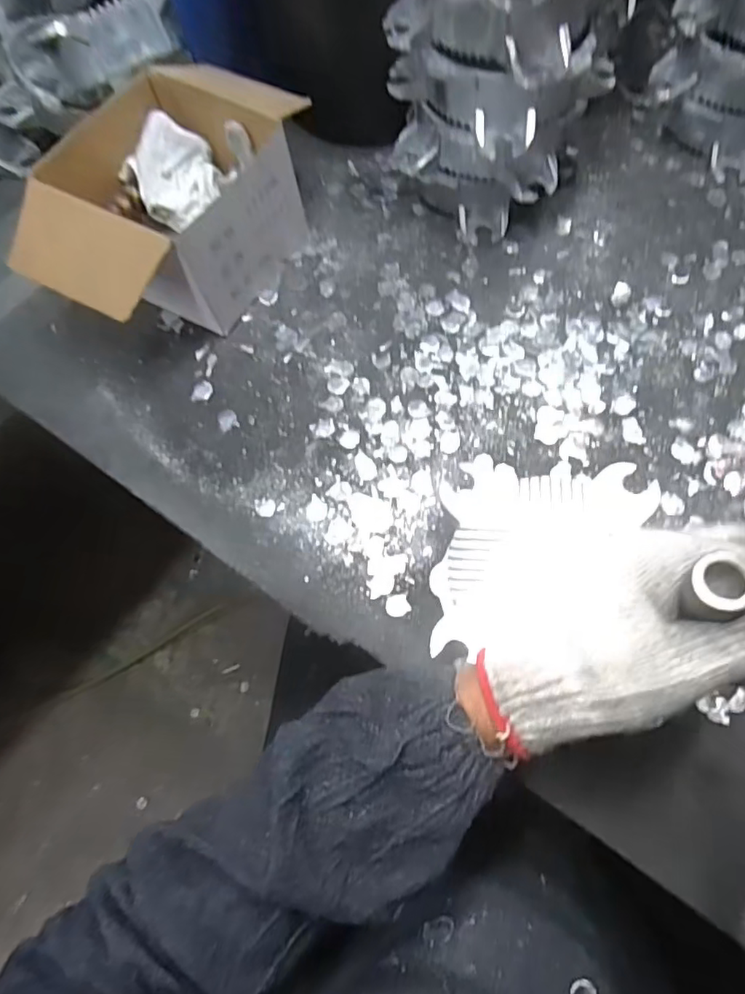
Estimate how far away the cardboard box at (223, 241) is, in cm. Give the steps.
Opposite edges: (14, 232), (307, 230)
Real span ≈ 23.2 cm
Apparent span = sqrt((307 - 14)^2 + (232 - 230)^2) = 293 px
Focal length ≈ 580 px
Distance from the camera = focal length * real span / apparent span = 580 * 23.2 / 293 = 45.9 cm
